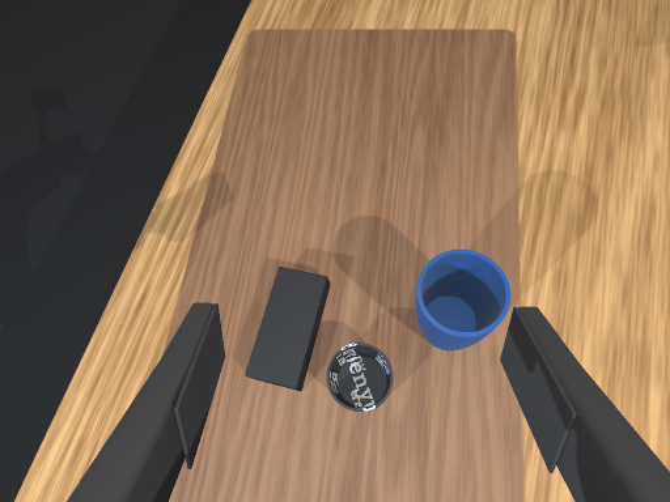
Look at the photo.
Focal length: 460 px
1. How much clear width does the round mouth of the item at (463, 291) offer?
6 centimetres.
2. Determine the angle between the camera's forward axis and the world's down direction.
23 deg.
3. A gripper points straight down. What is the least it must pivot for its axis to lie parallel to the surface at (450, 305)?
90 deg.
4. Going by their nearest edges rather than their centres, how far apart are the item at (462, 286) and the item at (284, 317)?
8 centimetres.
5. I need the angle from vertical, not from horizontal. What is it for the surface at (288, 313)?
90 deg.
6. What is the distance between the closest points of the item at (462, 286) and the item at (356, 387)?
3 centimetres.
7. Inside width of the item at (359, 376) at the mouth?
5 centimetres.
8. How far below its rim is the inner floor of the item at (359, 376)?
3 centimetres.
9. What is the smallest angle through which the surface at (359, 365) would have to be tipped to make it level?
1 deg.
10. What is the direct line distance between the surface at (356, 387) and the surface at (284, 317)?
8 centimetres.
